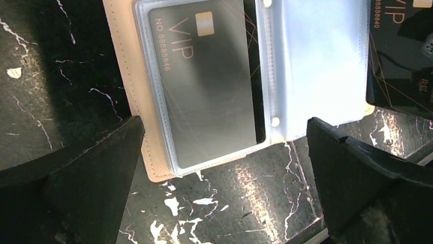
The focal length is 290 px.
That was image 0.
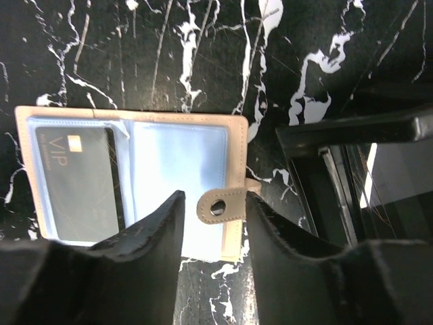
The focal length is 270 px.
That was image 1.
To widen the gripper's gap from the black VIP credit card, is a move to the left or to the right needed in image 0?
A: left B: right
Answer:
A: left
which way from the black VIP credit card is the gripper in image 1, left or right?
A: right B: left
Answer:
A: right
